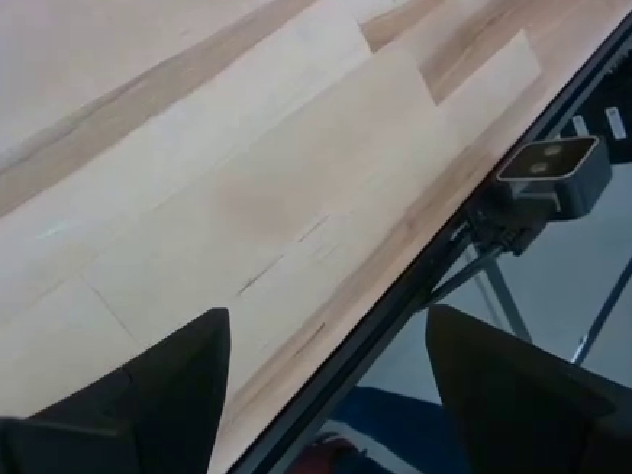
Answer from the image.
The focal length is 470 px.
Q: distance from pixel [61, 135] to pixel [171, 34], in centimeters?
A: I get 5.9 cm.
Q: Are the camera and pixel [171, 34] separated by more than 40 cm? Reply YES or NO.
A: NO.
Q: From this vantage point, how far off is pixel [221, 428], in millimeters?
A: About 186 mm.
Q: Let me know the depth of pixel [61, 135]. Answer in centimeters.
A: About 15.4 cm from the camera.
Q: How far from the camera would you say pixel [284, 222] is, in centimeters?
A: Around 20.8 cm.
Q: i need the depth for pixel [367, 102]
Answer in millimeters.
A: Close to 239 mm.
